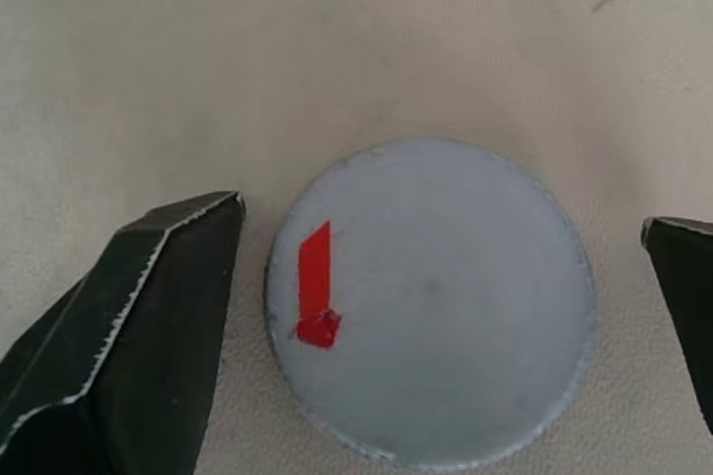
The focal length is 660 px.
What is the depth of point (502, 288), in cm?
9.1
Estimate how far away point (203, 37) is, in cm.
11.8
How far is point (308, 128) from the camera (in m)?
0.115
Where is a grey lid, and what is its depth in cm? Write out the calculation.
Position in the image: (432, 299)
Edge pixels: (430, 138), (430, 469)
Apparent span = 469 - 138 = 331 px
Actual span ≈ 4.4 cm
Depth = focal length * actual span / apparent span = 660 * 4.4 / 331 = 8.8 cm
